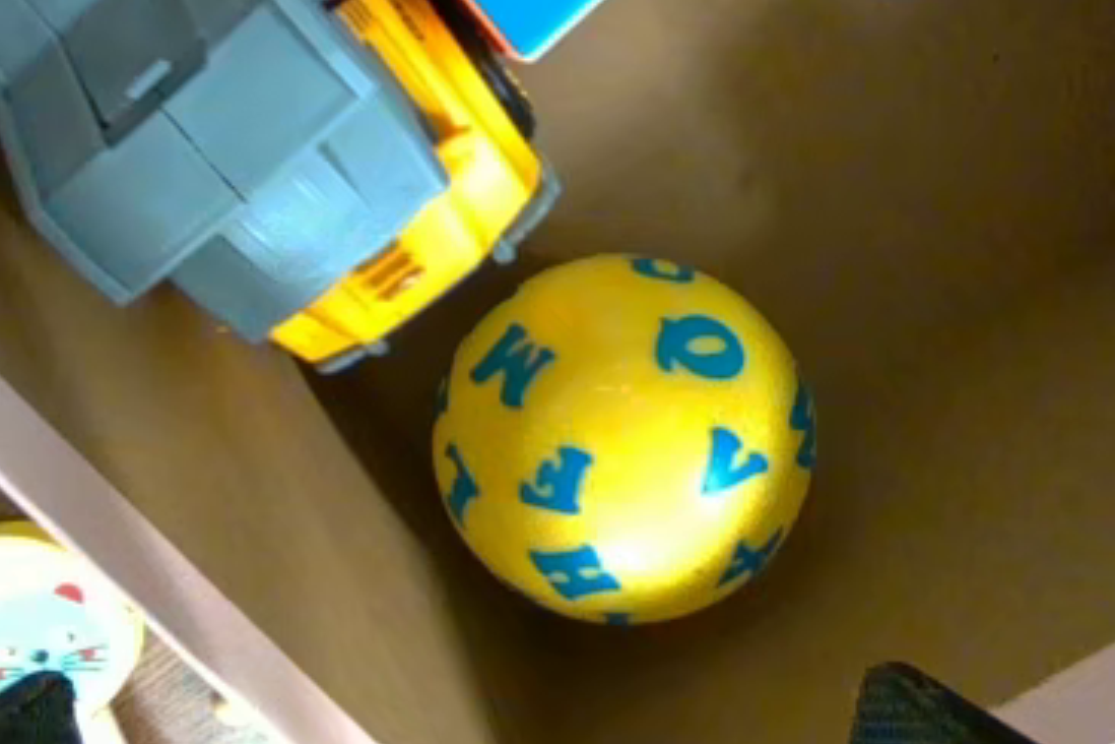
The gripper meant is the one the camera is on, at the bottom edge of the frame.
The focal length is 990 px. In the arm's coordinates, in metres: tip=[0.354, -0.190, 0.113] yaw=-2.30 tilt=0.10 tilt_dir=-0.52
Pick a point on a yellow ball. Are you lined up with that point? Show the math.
Yellow ball: at (619, 404)
Going straight down, the gripper lands at: (482, 412)
Offset right in the image ≈ 0.022 m
Offset up in the image ≈ 0.005 m
Image right, in the arm's axes = (cos(yaw), sin(yaw)) = (cos(-2.30), sin(-2.30)) = (-0.666, -0.746)
Image up, in the arm's axes = (-sin(yaw), cos(yaw)) = (0.746, -0.666)
Move = offset right * image right + offset up * image up = 0.022 * (-0.666, -0.746) + 0.005 * (0.746, -0.666) = (-0.011, -0.020) m
Target = tip + move = (0.354, -0.190) + (-0.011, -0.020) = (0.343, -0.210) m
Distance to move = sqrt((-0.011)^2 + (-0.020)^2) = 0.023 m
Lined up (within 0.02 m)? 0.023 >= 0.02, so no
